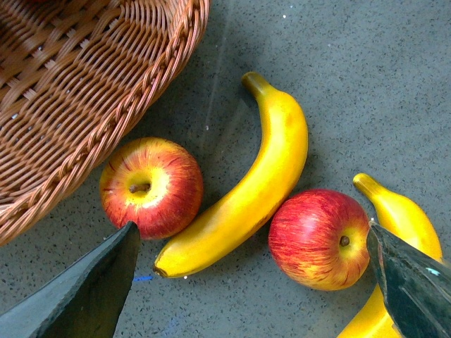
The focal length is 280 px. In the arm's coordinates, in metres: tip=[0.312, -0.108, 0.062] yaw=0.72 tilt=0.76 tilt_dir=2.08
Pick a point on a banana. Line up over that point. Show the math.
Banana: pixel (218, 230)
Spot straight below the gripper: (204, 232)
Gap right in the picture ≈ 0.011 m
Gap up in the picture ≈ 0.001 m
Picture right, in the arm's axes = (cos(yaw), sin(yaw)) = (cos(0.72), sin(0.72)) = (0.752, 0.659)
Picture up, in the arm's axes = (-sin(yaw), cos(yaw)) = (-0.659, 0.752)
Move = gap right · picture right + gap up · picture up = 0.011 · (0.752, 0.659) + 0.001 · (-0.659, 0.752) = (0.008, 0.008) m
New position = tip + move = (0.312, -0.108) + (0.008, 0.008) = (0.320, -0.100) m
Distance to move = √(0.008² + 0.008²) = 0.011 m
Lined up to begin with (within 0.02 m)? 0.011 < 0.02, so yes
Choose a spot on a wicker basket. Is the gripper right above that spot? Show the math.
Wicker basket: pixel (87, 65)
Spot straight below the gripper: (204, 232)
Gap right in the picture ≈ -0.106 m
Gap up in the picture ≈ 0.140 m
Picture right, in the arm's axes = (cos(yaw), sin(yaw)) = (cos(0.72), sin(0.72)) = (0.752, 0.659)
Picture up, in the arm's axes = (-sin(yaw), cos(yaw)) = (-0.659, 0.752)
Move = gap right · picture right + gap up · picture up = -0.106 · (0.752, 0.659) + 0.140 · (-0.659, 0.752) = (-0.172, 0.035) m
New position = tip + move = (0.312, -0.108) + (-0.172, 0.035) = (0.140, -0.073) m
Distance to move = √((-0.172)² + 0.035²) = 0.176 m
Lined up (within 0.02 m)? 0.176 ≥ 0.02, so no
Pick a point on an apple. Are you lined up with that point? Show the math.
Apple: pixel (320, 227)
Spot straight below the gripper: (204, 232)
Gap right in the picture ≈ 0.071 m
Gap up in the picture ≈ 0.004 m
Picture right, in the arm's axes = (cos(yaw), sin(yaw)) = (cos(0.72), sin(0.72)) = (0.752, 0.659)
Picture up, in the arm's axes = (-sin(yaw), cos(yaw)) = (-0.659, 0.752)
Move = gap right · picture right + gap up · picture up = 0.071 · (0.752, 0.659) + 0.004 · (-0.659, 0.752) = (0.051, 0.050) m
New position = tip + move = (0.312, -0.108) + (0.051, 0.050) = (0.363, -0.058) m
Distance to move = √(0.051² + 0.050²) = 0.071 m
Lined up (within 0.02 m)? 0.071 ≥ 0.02, so no
